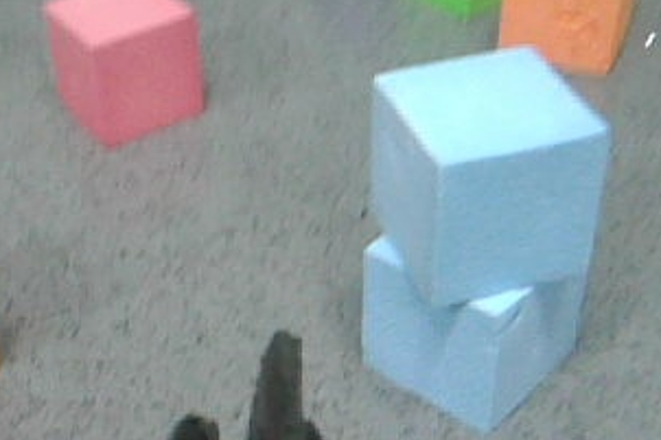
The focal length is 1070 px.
[request] width check, the notched blue block at column 491, row 154 vs 20 cm: is it wider
[reply] No.
[request] Between the pink cube at column 128, row 60 and the notched blue block at column 491, row 154, what's the distance? [centimetres]
[reply] 26.3
[request] Which one is deeper in the image, the notched blue block at column 491, row 154 or the pink cube at column 128, row 60?
[reply] pink cube
